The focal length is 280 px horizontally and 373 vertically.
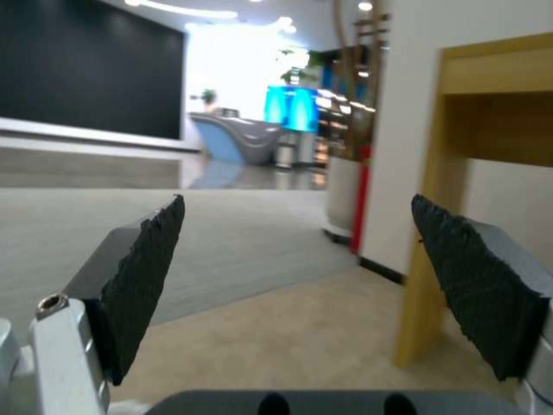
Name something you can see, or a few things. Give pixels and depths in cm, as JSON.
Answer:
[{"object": "wooden desk leg", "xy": [425, 277], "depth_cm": 88.3}]

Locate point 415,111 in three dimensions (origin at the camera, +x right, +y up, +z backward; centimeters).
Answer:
(71.5, 37.6, -143.6)

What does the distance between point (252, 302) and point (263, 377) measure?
0.37 m

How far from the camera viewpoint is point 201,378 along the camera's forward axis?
2.490 ft

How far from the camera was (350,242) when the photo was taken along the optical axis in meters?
1.89

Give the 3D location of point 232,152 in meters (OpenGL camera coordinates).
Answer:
(-0.930, 0.851, -5.701)

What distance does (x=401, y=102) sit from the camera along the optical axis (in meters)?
1.49

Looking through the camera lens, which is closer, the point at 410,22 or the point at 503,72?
the point at 503,72

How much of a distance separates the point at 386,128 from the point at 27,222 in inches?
84.34

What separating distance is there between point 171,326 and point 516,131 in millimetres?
1239

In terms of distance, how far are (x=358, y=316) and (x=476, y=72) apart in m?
0.76

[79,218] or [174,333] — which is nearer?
[174,333]

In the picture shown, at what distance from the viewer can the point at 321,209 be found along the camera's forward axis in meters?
3.11

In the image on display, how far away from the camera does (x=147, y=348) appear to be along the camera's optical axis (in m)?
0.83

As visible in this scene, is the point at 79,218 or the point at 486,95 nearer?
the point at 486,95

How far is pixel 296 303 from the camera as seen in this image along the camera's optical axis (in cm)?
118.1

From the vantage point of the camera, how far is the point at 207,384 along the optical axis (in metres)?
0.74

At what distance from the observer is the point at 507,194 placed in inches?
45.89
